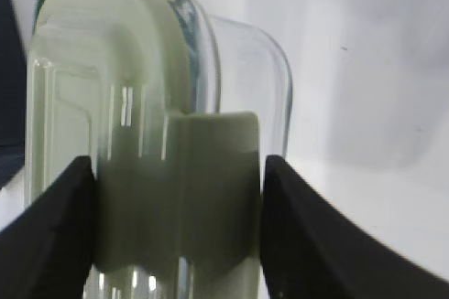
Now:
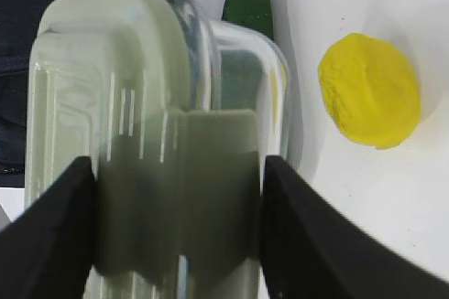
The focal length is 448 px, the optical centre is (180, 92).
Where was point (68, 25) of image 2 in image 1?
moved
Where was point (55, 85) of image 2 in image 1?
moved
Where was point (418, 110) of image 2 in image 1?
hidden
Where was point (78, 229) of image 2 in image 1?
on the gripper
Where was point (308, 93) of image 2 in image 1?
hidden
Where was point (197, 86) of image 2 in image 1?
moved
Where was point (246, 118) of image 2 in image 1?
moved
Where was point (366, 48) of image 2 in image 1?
hidden
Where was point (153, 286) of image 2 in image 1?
moved
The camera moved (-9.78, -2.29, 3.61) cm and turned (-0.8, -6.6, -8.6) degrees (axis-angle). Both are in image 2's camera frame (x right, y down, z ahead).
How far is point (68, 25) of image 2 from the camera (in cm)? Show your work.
Match in image 1: it moved, so can't triangulate
Depth ≈ 14.3 cm
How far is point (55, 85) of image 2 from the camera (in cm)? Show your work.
Match in image 1: it moved, so can't triangulate
Depth ≈ 14.9 cm
